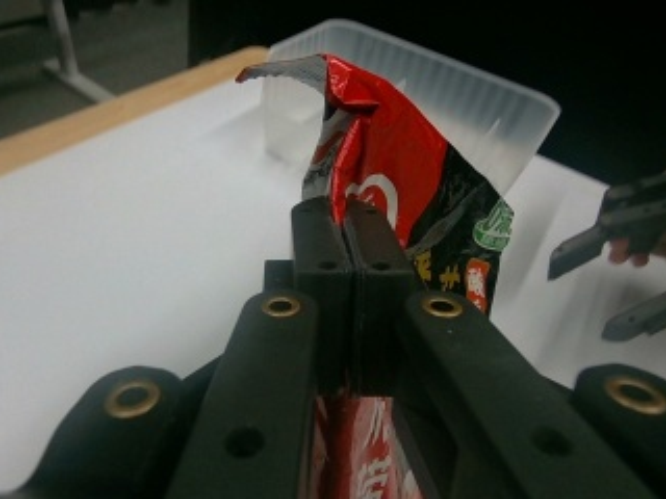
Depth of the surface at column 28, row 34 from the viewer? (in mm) The surface at column 28, row 34 sits about 1882 millimeters away.
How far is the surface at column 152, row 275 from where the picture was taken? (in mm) Close to 312 millimeters.
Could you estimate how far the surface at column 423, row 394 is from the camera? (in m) 0.08 meters or so.
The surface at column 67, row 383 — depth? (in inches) 10 inches or so.
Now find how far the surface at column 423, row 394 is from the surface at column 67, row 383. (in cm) They're about 24 centimeters apart.
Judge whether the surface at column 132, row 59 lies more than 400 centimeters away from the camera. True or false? false
